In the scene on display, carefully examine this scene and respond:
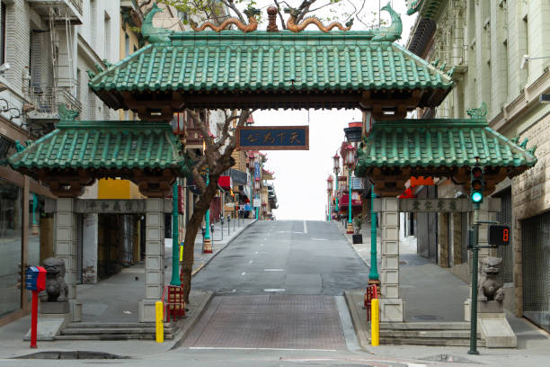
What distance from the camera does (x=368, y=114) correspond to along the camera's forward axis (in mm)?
21469

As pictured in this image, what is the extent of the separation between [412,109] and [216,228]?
171 feet

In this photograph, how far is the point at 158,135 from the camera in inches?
798

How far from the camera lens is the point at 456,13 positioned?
35.8m

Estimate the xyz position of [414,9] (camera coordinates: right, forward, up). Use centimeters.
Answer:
(795, 4291, 989)

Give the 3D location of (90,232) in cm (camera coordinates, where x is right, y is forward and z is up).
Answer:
(-845, 3453, -224)

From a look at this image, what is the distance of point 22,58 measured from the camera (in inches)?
994

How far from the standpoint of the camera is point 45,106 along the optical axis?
27.1 m

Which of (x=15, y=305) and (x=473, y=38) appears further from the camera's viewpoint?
(x=473, y=38)

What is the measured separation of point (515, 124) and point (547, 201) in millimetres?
4826

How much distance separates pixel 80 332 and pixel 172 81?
23.2ft

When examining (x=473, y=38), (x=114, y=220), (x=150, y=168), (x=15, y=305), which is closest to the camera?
(x=150, y=168)

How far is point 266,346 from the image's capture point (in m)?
20.2

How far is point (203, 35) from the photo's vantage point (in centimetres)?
2120

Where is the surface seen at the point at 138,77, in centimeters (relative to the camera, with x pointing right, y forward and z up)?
(-358, 1986, 278)

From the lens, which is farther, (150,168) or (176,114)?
(176,114)

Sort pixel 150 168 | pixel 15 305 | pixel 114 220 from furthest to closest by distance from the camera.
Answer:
1. pixel 114 220
2. pixel 15 305
3. pixel 150 168

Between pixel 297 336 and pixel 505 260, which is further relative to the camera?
pixel 505 260

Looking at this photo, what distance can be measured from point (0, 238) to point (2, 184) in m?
1.66

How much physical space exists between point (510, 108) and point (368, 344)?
9.91m

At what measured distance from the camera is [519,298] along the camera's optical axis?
79.4 ft

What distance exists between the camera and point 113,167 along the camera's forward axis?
19531 mm

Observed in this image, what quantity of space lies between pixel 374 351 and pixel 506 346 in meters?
3.39
